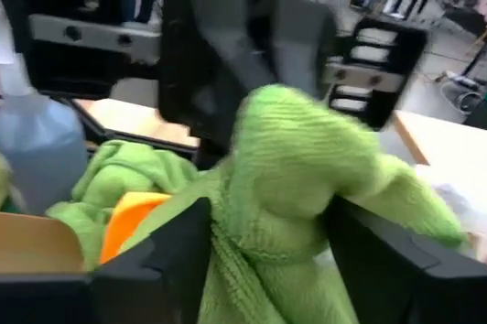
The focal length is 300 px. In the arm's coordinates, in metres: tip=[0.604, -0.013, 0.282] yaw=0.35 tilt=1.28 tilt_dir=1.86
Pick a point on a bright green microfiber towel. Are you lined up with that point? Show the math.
Bright green microfiber towel: pixel (286, 174)
Where the gripper would land, going straight down: (267, 213)
Error right in the image ~ -0.004 m
Error up in the image ~ -0.013 m (measured parallel to the ground, though from here the point appears above the landing spot)
Image right, in the arm's axes = (cos(yaw), sin(yaw)) = (cos(0.35), sin(0.35)) = (0.939, 0.343)
Image up, in the arm's axes = (-sin(yaw), cos(yaw)) = (-0.343, 0.939)
Move = error right * image right + error up * image up = -0.004 * (0.939, 0.343) + (-0.013) * (-0.343, 0.939) = (0.001, -0.014) m
Target = tip + move = (0.604, -0.013) + (0.001, -0.014) = (0.605, -0.027) m
Distance to move = sqrt(0.001**2 + (-0.014)**2) = 0.014 m
Lined up (within 0.02 m)? 0.014 < 0.02, so yes
